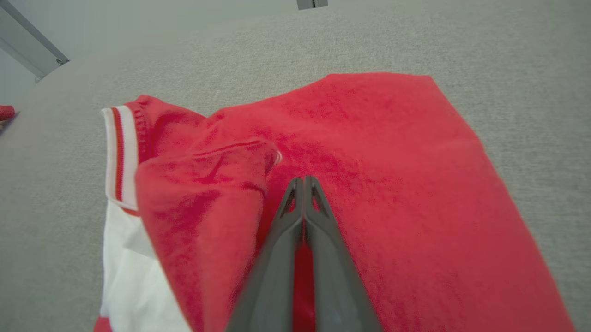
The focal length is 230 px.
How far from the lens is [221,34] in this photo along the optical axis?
0.964 feet

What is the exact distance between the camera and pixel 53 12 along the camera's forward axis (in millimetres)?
700

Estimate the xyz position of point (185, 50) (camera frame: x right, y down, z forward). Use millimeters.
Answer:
(-141, -149, 290)

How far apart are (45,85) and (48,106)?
115 millimetres

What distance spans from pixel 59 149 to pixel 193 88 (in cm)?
16.4

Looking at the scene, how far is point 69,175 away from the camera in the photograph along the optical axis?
208 millimetres

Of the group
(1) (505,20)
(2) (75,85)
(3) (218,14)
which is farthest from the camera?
(3) (218,14)

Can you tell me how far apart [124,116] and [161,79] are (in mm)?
152

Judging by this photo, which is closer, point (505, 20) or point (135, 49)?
point (505, 20)

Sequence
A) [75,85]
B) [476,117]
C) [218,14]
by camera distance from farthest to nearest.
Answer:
1. [218,14]
2. [75,85]
3. [476,117]

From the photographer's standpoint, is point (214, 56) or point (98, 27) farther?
point (98, 27)

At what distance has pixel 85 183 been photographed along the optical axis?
19.6cm

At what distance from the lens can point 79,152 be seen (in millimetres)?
222

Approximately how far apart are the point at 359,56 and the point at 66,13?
1031 millimetres

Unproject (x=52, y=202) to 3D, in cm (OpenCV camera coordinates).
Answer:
(-21.8, 3.3, 19.7)

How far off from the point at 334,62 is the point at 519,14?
0.585 ft

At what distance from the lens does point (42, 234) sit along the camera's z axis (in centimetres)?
18.2

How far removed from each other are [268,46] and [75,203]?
232 millimetres

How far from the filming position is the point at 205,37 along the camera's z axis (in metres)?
0.303

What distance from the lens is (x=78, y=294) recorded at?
0.488ft

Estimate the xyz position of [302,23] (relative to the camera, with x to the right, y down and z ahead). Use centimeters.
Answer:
(0.9, -16.5, 26.2)

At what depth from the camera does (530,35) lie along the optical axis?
0.179m

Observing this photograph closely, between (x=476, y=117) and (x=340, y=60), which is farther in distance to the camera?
(x=340, y=60)
